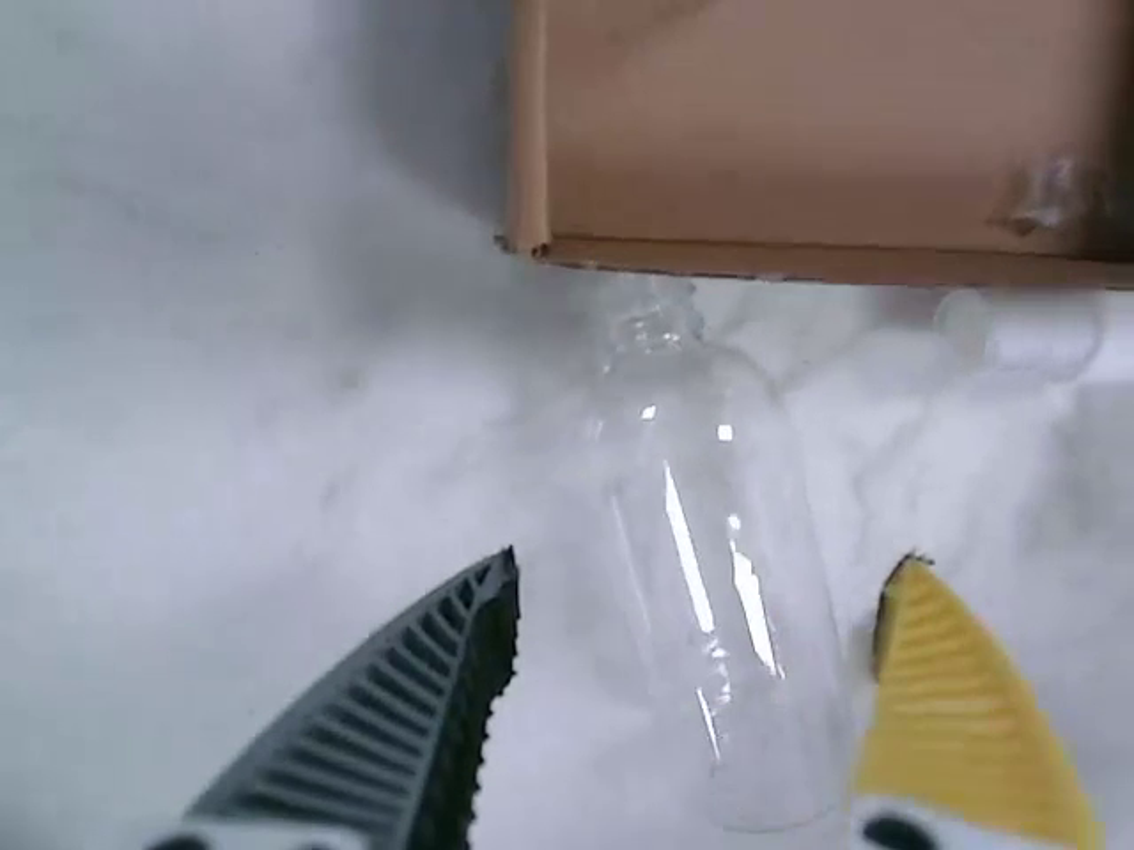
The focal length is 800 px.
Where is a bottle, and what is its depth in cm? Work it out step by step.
Location: (695, 441)
Endpoints: (628, 568), (812, 530)
Size in the image = √((812 − 628)² + (568 − 530)²) = 188 px
True size ≈ 4.4 cm
Distance from the camera = focal length × true size / size in the image = 800 × 4.4 / 188 = 18.7 cm
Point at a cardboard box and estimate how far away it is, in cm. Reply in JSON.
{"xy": [821, 140], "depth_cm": 16.5}
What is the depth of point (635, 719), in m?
0.197
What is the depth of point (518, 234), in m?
0.114
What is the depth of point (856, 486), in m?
0.185
